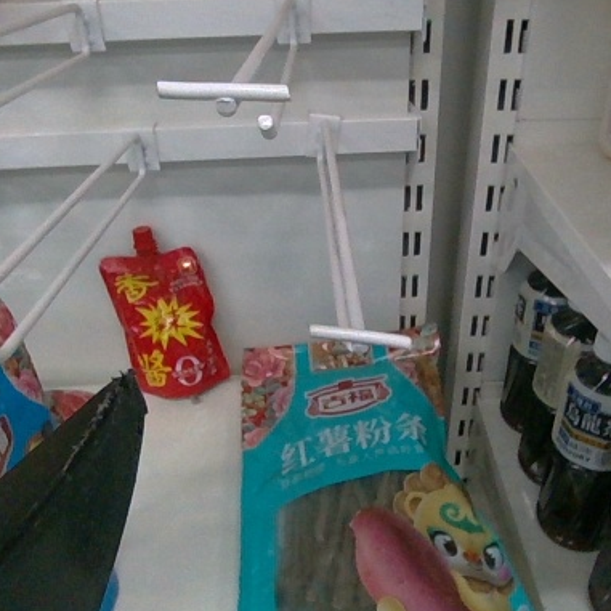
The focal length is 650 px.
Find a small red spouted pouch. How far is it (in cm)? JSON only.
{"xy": [164, 323], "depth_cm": 60.8}
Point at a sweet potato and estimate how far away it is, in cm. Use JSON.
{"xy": [364, 515], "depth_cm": 46.1}
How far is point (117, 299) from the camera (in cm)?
59.7
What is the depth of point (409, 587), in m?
0.415
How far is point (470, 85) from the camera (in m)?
0.568
